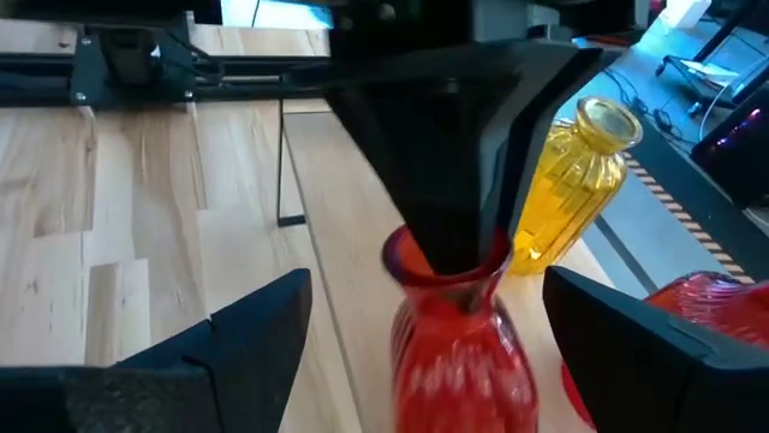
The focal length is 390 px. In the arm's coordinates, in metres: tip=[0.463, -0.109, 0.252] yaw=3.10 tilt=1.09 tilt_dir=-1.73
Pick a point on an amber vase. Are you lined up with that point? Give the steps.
Amber vase: at (580, 172)
Where the gripper would land, going straight down: (364, 400)
Gap right in the picture ≈ 0.093 m
Gap up in the picture ≈ 0.090 m
Picture right, in the arm's axes = (cos(yaw), sin(yaw)) = (cos(3.10), sin(3.10)) = (-0.999, 0.042)
Picture up, in the arm's axes = (-sin(yaw), cos(yaw)) = (-0.042, -0.999)
Move = gap right · picture right + gap up · picture up = 0.093 · (-0.999, 0.042) + 0.090 · (-0.042, -0.999) = (-0.097, -0.086) m
New position = tip + move = (0.463, -0.109) + (-0.097, -0.086) = (0.366, -0.195) m
Length of the move = √((-0.097)² + (-0.086)²) = 0.130 m
Lined up (within 0.02 m)? 0.130 ≥ 0.02, so no
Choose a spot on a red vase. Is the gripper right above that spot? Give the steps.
Red vase: at (463, 379)
Where the gripper would land, going straight down: (364, 400)
Gap right in the picture ≈ 0.021 m
Gap up in the picture ≈ -0.014 m, after correcting for the viewing angle (in raw pixels, the point is above the landing spot)
Picture right, in the arm's axes = (cos(yaw), sin(yaw)) = (cos(3.10), sin(3.10)) = (-0.999, 0.042)
Picture up, in the arm's axes = (-sin(yaw), cos(yaw)) = (-0.042, -0.999)
Move = gap right · picture right + gap up · picture up = 0.021 · (-0.999, 0.042) + (-0.014) · (-0.042, -0.999) = (-0.020, 0.015) m
New position = tip + move = (0.463, -0.109) + (-0.020, 0.015) = (0.443, -0.094) m
Length of the move = √((-0.020)² + 0.015²) = 0.025 m
Lined up (within 0.02 m)? 0.025 ≥ 0.02, so no
